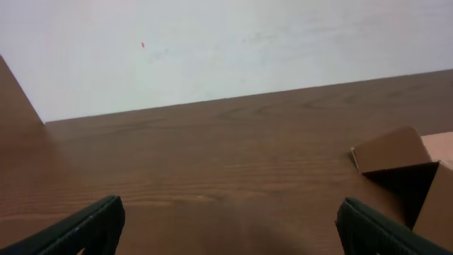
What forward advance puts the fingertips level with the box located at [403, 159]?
13.2 centimeters

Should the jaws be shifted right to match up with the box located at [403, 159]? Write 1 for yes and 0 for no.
1

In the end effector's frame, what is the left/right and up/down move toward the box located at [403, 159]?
18.7 centimeters right; 6.5 centimeters down

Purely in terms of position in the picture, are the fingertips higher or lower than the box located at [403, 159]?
lower

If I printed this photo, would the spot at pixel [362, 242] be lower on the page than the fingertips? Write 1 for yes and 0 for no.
1

